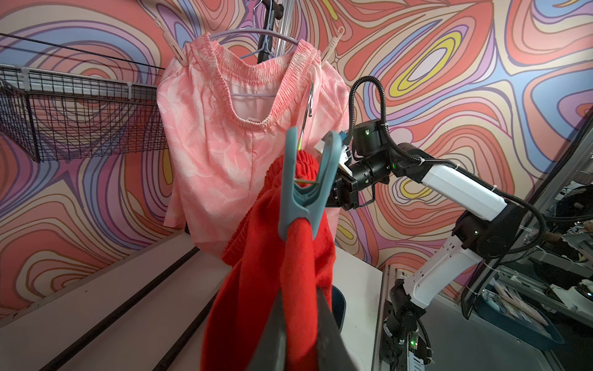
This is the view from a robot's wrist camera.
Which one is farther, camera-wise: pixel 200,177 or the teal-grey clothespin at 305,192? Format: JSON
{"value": "pixel 200,177"}

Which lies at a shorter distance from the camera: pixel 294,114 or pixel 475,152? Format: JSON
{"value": "pixel 294,114"}

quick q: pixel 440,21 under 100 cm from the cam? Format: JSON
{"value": true}

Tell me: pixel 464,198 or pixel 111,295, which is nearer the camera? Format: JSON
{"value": "pixel 464,198"}

